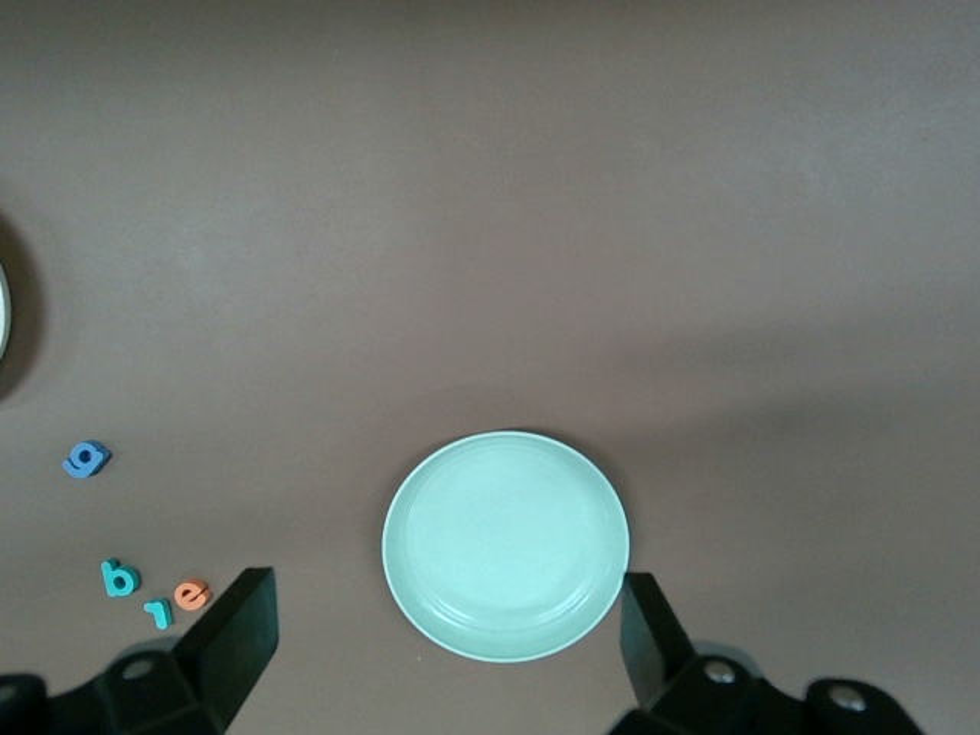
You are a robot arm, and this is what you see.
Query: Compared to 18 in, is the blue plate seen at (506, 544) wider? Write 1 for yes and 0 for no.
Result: 0
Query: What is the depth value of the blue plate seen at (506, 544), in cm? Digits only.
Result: 49.6
